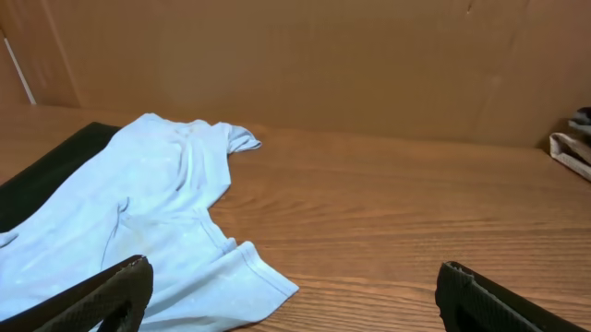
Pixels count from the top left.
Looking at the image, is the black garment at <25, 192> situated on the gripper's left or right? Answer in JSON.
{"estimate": "left"}
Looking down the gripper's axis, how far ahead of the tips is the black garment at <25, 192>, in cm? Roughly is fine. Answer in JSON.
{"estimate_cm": 23}
